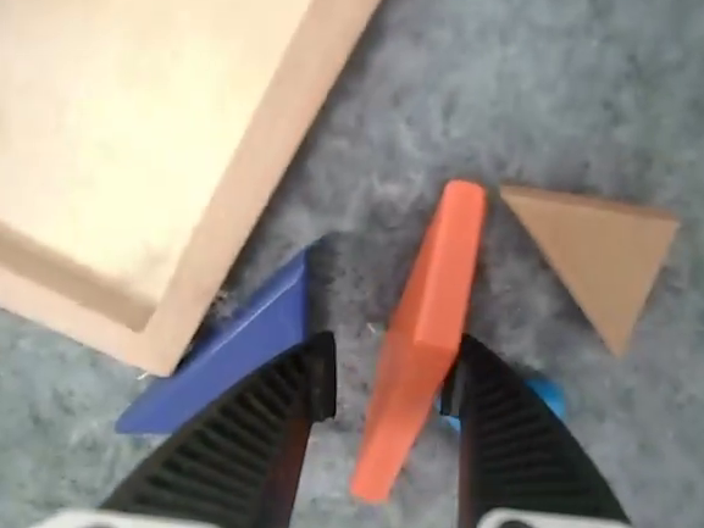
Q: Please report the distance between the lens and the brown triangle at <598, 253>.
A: 11.0 cm
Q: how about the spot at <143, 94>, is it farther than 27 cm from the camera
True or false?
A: false
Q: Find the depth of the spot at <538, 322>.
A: 12.7 cm
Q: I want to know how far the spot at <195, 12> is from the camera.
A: 10.2 cm
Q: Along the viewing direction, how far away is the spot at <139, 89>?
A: 10.9 cm
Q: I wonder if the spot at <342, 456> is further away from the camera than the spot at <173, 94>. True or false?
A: true
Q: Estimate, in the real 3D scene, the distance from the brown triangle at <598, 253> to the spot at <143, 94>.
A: 9.5 cm
